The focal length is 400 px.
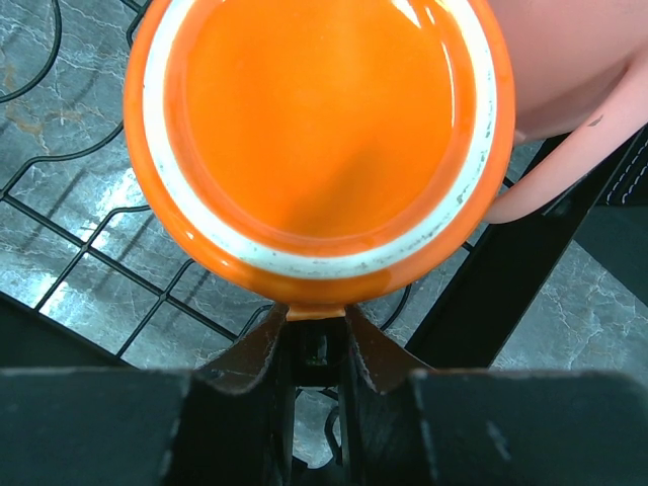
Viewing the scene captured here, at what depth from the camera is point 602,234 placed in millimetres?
193

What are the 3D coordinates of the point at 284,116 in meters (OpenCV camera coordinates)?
(-0.009, -0.029, 0.091)

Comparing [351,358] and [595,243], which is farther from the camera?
[595,243]

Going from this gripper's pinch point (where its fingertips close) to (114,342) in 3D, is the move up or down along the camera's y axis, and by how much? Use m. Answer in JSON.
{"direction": "down", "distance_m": 0.025}

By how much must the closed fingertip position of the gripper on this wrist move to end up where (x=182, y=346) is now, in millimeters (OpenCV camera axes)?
(-64, 28, 38)

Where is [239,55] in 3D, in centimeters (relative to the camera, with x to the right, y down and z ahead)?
(-1.9, -4.3, 9.0)

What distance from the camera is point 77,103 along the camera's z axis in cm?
17.4

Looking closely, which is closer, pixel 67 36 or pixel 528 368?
pixel 67 36

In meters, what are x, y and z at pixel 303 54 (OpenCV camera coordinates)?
(-0.004, -0.043, 0.090)

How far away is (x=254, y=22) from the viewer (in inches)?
3.51

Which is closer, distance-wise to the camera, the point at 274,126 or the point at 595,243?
the point at 274,126

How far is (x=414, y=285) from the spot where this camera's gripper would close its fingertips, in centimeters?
7.1

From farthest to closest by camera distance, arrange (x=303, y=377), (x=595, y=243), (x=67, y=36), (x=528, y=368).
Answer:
(x=528, y=368)
(x=595, y=243)
(x=67, y=36)
(x=303, y=377)

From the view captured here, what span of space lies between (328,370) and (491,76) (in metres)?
0.08

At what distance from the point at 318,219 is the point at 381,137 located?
2.4cm

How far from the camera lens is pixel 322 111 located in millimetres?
91

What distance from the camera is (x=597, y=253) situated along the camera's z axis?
0.702 feet

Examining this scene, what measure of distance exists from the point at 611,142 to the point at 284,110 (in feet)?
0.28

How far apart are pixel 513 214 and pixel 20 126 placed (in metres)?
0.20

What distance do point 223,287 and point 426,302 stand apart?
10.1 centimetres

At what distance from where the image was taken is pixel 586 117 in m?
0.10

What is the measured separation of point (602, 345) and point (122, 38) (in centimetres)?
29.8

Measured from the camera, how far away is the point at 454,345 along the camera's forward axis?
15.5 centimetres

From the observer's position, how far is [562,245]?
0.459 ft

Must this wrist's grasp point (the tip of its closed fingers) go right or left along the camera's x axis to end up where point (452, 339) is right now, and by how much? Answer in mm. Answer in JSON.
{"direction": "right", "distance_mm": 54}

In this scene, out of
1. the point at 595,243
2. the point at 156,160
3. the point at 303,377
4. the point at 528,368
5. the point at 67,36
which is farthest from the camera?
the point at 528,368

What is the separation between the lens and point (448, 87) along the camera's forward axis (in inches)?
3.57
